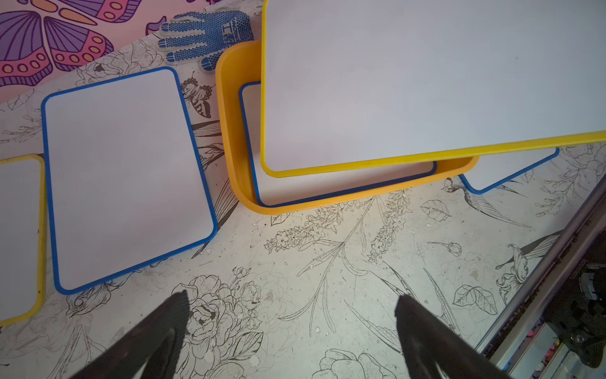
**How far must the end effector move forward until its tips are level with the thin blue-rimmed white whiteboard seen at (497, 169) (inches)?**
10.8

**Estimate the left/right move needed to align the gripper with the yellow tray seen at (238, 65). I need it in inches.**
3.3 to the left

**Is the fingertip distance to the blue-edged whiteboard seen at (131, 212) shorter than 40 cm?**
yes

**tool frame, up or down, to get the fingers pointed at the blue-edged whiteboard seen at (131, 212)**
down

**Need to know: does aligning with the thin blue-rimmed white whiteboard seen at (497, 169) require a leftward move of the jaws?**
no

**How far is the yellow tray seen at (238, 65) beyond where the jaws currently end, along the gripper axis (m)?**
0.313

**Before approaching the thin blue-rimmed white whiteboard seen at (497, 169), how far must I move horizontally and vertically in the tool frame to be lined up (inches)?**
13.9 to the right, 2.1 down

